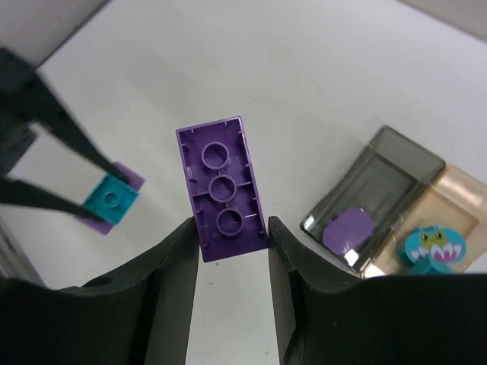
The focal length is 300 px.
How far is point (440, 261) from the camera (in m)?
0.32
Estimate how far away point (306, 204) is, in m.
0.40
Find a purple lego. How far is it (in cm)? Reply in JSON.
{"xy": [218, 172], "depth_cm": 14.0}
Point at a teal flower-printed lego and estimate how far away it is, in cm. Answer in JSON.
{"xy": [112, 198], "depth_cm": 24.6}
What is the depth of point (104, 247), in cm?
44.2
